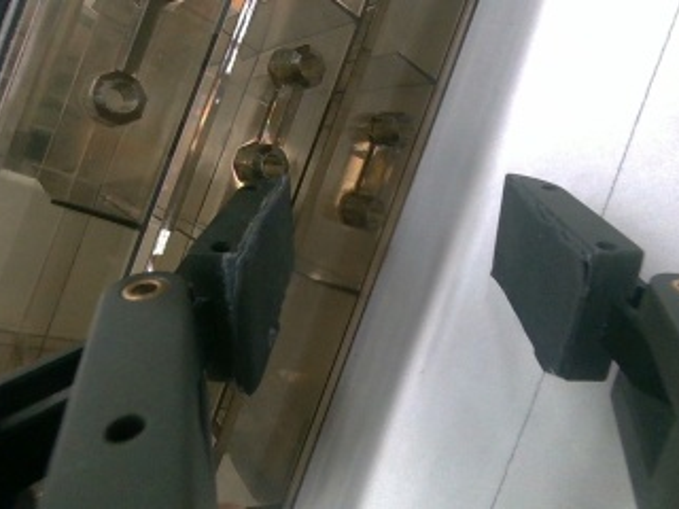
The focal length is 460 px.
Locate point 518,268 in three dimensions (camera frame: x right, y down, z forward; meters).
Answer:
(0.036, 0.003, 0.091)

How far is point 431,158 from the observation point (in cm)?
14.3

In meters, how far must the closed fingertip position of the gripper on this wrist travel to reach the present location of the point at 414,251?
0.034

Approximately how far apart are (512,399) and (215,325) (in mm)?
69

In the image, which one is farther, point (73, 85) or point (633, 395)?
point (73, 85)

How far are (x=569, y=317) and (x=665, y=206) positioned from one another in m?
0.039

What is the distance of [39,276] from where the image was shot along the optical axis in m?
0.095

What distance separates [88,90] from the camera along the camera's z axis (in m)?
0.091

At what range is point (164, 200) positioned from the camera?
0.105 m

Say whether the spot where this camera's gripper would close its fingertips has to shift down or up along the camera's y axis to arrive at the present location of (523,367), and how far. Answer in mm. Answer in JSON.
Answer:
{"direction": "down", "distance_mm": 31}

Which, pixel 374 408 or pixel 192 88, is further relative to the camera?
pixel 374 408

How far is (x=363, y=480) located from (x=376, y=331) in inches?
1.66

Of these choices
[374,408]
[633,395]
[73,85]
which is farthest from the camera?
[374,408]

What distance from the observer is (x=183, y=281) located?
7.4 centimetres

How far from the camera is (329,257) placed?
134mm

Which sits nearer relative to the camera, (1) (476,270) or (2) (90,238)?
(2) (90,238)

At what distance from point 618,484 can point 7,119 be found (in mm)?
131

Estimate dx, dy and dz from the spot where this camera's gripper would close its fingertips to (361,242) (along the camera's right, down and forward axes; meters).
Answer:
(-0.003, 0.001, 0.032)

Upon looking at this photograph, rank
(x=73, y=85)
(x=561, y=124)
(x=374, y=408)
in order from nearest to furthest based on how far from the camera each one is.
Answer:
(x=73, y=85) < (x=561, y=124) < (x=374, y=408)

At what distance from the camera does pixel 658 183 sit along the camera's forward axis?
9.2 centimetres

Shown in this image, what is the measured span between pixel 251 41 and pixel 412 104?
2.03 inches

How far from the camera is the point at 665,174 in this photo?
9.1 cm

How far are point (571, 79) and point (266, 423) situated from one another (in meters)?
0.125

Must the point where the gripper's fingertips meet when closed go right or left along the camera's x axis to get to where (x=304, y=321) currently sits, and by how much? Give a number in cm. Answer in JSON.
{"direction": "left", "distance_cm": 2.0}

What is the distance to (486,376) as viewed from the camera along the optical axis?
110mm

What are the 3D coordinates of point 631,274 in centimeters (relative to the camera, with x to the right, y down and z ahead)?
(4.5, 0.3, 6.9)

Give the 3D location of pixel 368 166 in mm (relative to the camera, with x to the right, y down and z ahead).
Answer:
(8, -25, 131)
